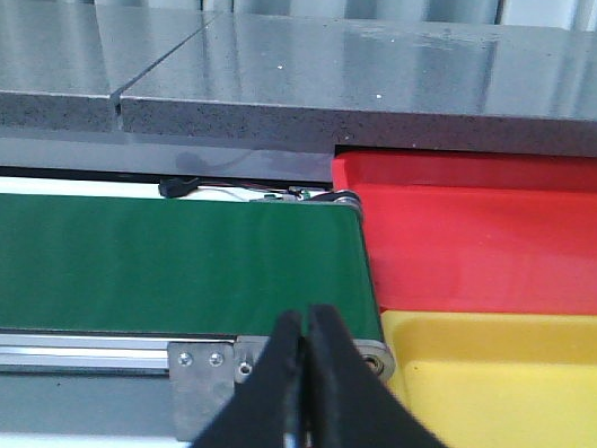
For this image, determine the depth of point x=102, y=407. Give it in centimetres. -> 31.8
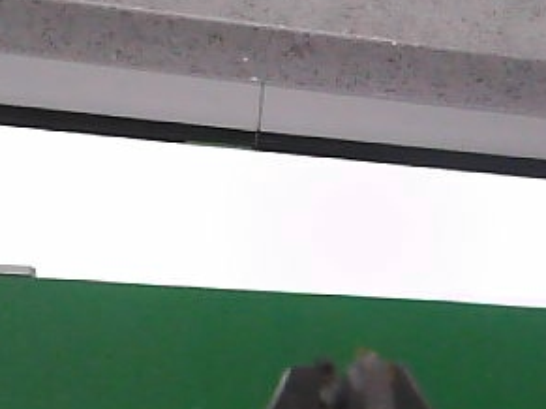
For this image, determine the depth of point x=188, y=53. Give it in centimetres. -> 54.8
